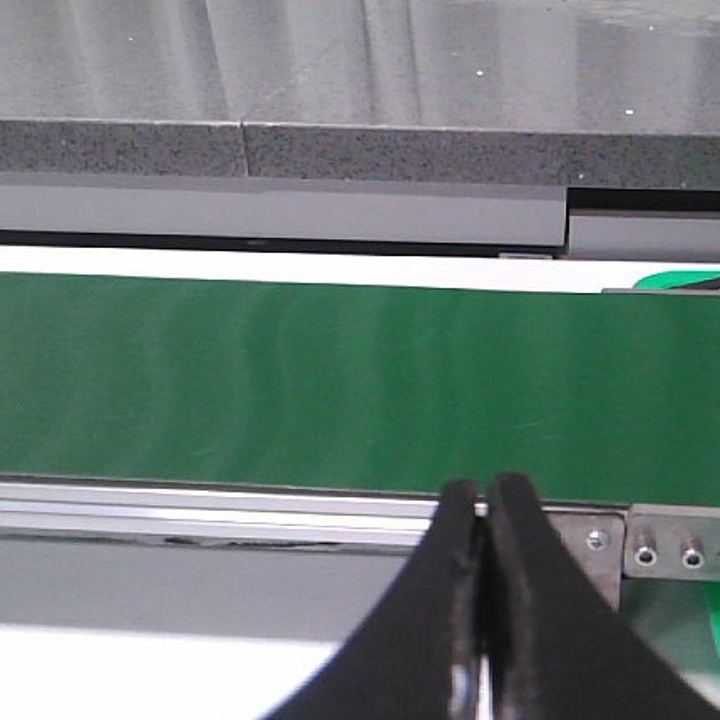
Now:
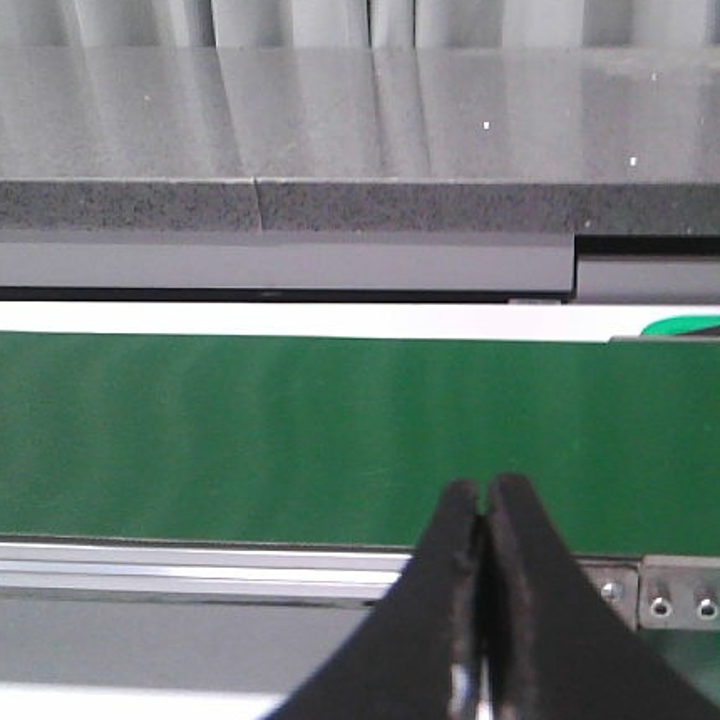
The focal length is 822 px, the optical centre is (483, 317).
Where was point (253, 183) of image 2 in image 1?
[239, 127]
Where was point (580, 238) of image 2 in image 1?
[572, 191]
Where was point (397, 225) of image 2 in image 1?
[387, 173]
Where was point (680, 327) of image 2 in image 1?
[672, 281]
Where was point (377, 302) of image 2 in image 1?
[366, 252]
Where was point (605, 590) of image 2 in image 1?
[591, 539]
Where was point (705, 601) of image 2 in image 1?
[691, 551]
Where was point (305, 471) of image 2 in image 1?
[291, 417]
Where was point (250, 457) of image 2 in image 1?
[234, 403]
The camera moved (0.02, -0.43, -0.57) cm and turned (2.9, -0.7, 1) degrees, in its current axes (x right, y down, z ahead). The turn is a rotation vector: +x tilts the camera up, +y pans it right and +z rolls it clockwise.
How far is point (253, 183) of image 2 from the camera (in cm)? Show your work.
In image 1: (239, 127)
Lens distortion: small
With the camera's turn undone = (239, 127) rotated by (-2.9, 0.7, -1) degrees = (249, 175)
Shift in y = 175 - 183 = -8 px, too small to triangulate
Depth ~ 57.0 cm
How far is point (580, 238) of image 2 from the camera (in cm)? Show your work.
In image 1: (572, 191)
Lens distortion: small
With the camera's turn undone = (572, 191) rotated by (-2.9, 0.7, -1) degrees = (580, 232)
Shift in y = 232 - 238 = -6 px, too small to triangulate
Depth ~ 59.6 cm
